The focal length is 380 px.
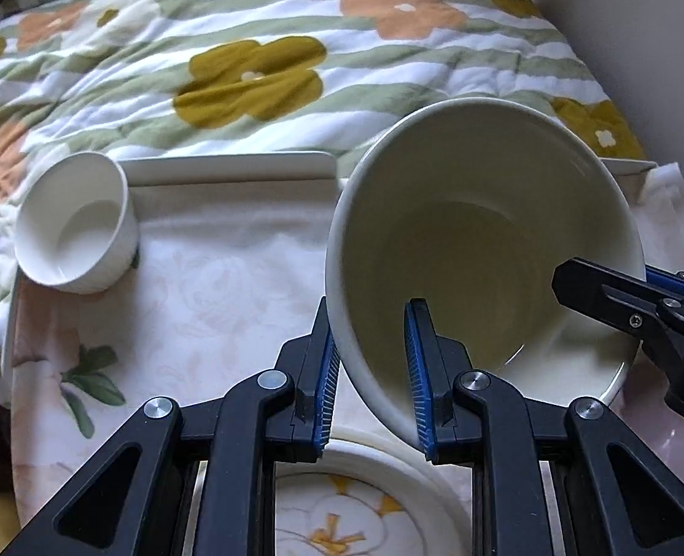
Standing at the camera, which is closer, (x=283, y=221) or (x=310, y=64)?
(x=283, y=221)

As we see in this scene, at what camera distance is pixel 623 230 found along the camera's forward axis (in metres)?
0.11

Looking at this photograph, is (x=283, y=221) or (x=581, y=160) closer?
(x=581, y=160)

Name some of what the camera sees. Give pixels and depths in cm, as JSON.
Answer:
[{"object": "flowered quilt", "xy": [252, 40], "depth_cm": 60.5}, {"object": "bench", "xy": [227, 280], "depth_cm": 27.3}, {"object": "yellow drawing", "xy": [338, 538], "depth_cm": 19.8}, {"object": "large cream bowl", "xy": [485, 237], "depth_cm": 14.7}, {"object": "small white ribbed bowl", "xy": [75, 231], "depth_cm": 26.8}]

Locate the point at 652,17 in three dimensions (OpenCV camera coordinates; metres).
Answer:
(0.749, -0.593, 0.503)

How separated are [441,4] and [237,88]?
0.55 m

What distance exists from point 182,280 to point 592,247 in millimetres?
263

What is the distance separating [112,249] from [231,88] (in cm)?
46.0

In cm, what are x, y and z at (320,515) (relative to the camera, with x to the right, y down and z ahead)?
(-1.6, 15.0, 20.3)

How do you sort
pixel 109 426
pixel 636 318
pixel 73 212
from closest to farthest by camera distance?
pixel 636 318, pixel 109 426, pixel 73 212

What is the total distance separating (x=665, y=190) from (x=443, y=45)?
21.91 inches

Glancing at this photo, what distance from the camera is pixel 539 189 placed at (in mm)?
130

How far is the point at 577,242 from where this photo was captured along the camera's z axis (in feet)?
0.43

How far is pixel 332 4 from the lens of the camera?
2.197 ft

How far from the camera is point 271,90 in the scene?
566 mm

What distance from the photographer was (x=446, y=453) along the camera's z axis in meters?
0.07

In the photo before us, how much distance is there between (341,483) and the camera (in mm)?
211

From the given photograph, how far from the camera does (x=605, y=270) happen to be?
11.1 cm
